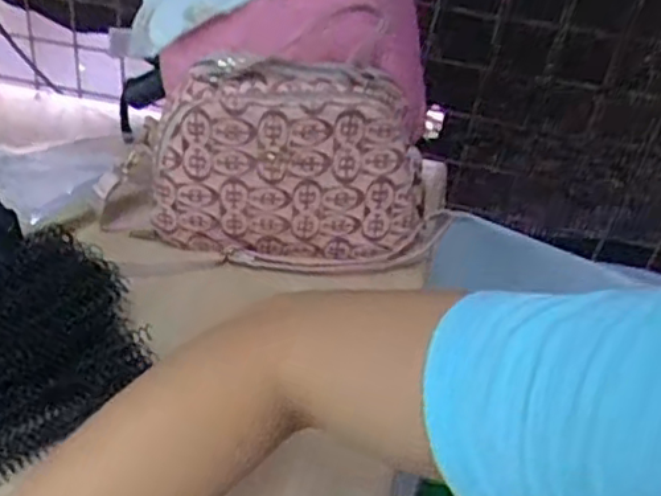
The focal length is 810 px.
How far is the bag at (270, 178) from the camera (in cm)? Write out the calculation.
Endpoints: (102, 196), (443, 227)
True size ≈ 28.4 cm
Size in the image = √((443 − 102)² + (227 − 196)²) = 342 px
Depth = focal length × true size / size in the image = 810 × 28.4 / 342 = 67.3 cm
